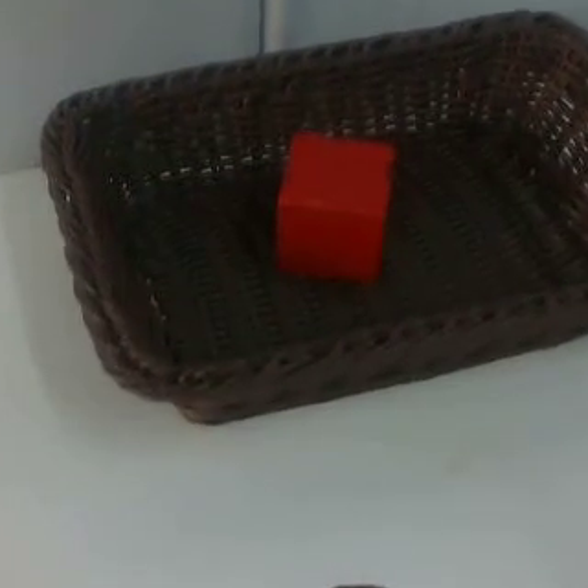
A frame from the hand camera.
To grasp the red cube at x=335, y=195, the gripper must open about 5 cm.
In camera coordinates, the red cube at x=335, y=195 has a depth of 52 cm.
